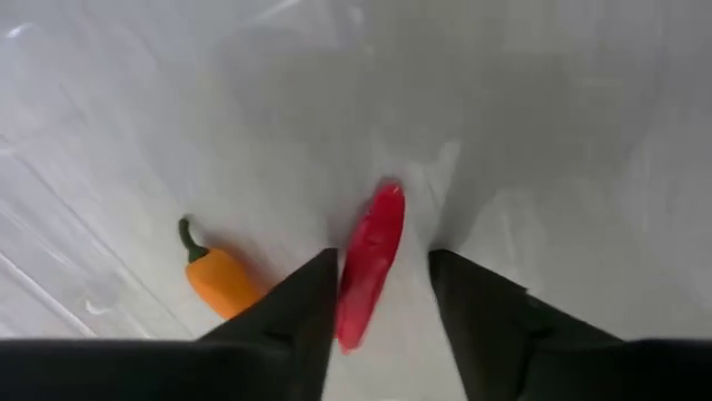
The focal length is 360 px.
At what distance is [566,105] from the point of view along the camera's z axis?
0.073 meters

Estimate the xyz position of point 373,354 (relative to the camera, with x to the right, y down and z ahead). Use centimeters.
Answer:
(0.5, 5.4, 13.1)

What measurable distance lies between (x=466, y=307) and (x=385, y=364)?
2.32 inches

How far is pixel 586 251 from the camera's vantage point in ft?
0.305

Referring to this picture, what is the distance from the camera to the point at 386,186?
0.297 feet

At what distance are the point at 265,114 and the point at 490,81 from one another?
0.163 feet

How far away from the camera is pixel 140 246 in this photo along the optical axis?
0.379 feet

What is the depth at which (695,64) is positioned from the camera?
0.066 m

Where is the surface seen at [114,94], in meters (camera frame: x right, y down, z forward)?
(-0.059, -0.027, 0.086)

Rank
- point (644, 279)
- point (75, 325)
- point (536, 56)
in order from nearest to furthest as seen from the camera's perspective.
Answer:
1. point (536, 56)
2. point (644, 279)
3. point (75, 325)

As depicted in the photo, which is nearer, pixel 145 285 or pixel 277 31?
pixel 277 31

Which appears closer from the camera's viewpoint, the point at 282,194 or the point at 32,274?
the point at 282,194

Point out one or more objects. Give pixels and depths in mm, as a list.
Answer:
- orange pepper (217,280): 107 mm
- red pepper (373,264): 97 mm

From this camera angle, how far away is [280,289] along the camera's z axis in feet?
0.250

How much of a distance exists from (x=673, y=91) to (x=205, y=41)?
95 millimetres

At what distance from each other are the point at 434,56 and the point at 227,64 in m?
0.044

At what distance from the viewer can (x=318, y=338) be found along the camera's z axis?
0.075 m

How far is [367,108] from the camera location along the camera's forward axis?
80 mm
